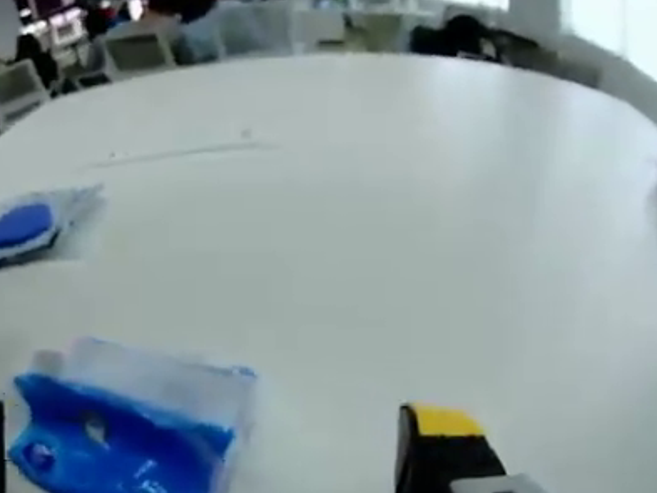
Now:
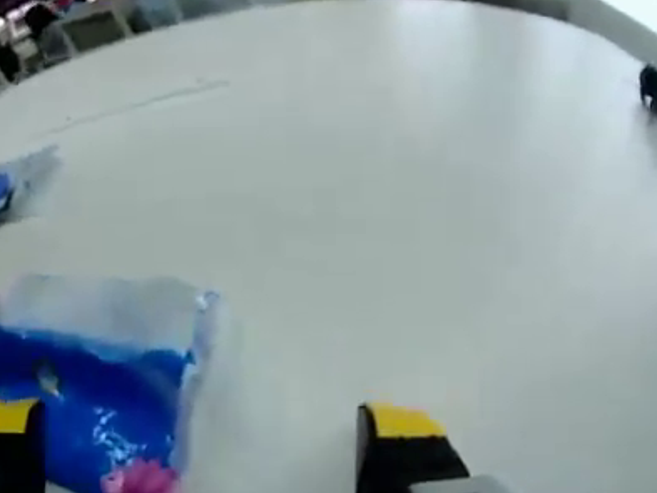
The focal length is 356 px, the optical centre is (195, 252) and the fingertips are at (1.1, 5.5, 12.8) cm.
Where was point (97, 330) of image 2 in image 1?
[148, 395]
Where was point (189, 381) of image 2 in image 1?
[231, 453]
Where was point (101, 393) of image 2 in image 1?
[145, 447]
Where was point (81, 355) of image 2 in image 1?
[132, 415]
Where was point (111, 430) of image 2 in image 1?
[152, 479]
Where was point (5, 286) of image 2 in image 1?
[65, 347]
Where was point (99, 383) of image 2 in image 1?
[145, 439]
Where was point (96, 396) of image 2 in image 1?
[140, 449]
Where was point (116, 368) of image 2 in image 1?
[166, 431]
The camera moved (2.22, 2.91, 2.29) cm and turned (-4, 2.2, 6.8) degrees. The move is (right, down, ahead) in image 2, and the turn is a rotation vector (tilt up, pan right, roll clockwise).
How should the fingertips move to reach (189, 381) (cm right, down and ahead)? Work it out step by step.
In image 1: (231, 453)
Lens distortion: too large to triangulate
Estimated depth ≈ 13.0 cm
Right of the camera ≈ -0.2 cm
Down from the camera ≈ 5.0 cm
From the fingertips = (right, down, depth) - fingertips = (-0.2, 5.0, 13.0) - (1.1, 5.5, 12.8) = (-1.3, -0.5, 0.2) cm
Would closing now pinch that exact spot? yes
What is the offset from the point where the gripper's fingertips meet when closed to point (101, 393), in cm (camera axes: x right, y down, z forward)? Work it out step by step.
In image 1: (145, 447)
Lens distortion: too large to triangulate
Estimated depth ≈ 14.5 cm
Right of the camera ≈ -4.2 cm
Down from the camera ≈ 6.3 cm
From the fingertips = (right, down, depth) - fingertips = (-4.2, 6.3, 14.5) - (1.1, 5.5, 12.8) = (-5.3, 0.8, 1.7) cm
Would closing now pinch that exact spot? no
